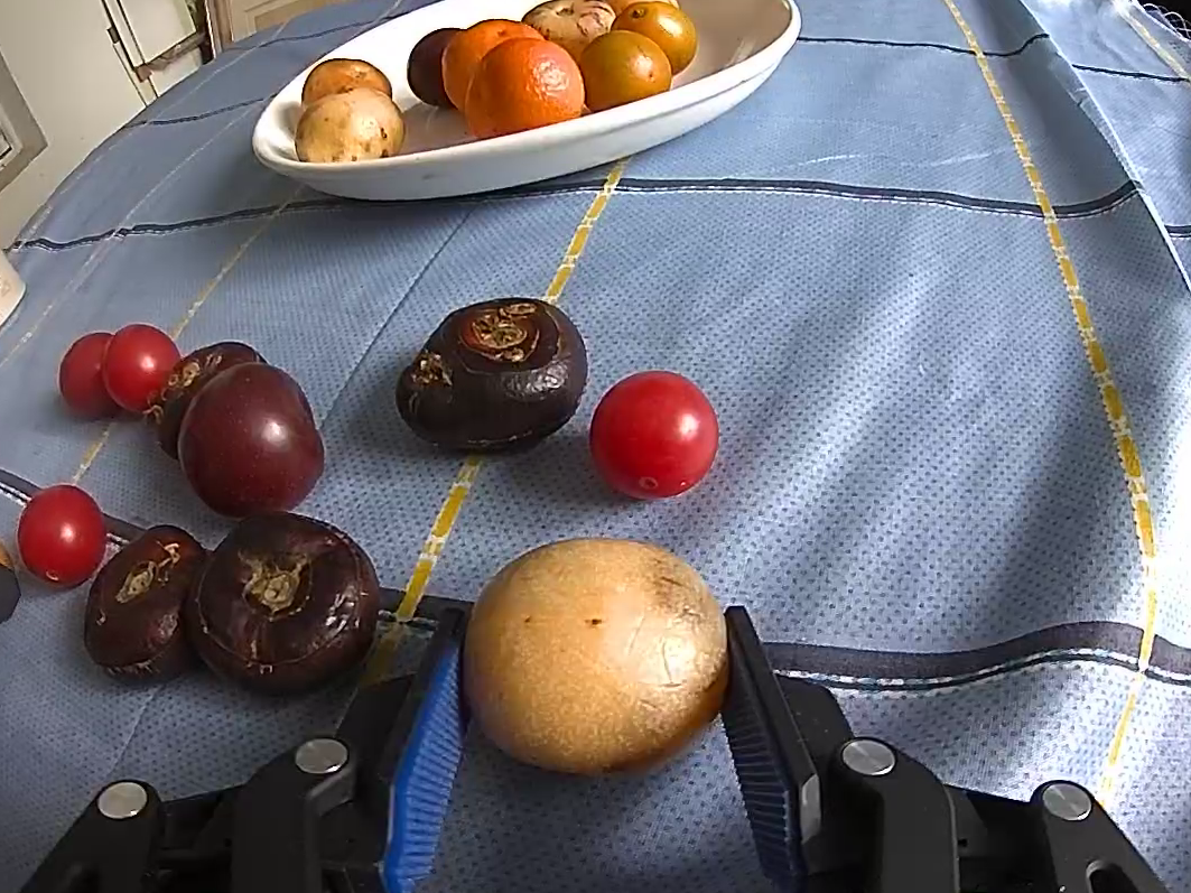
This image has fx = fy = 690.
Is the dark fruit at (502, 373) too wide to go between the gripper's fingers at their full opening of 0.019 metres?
yes

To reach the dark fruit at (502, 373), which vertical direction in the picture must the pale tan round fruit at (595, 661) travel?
up

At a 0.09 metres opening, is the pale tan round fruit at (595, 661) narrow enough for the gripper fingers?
yes

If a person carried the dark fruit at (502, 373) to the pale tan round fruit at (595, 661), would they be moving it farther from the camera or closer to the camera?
closer

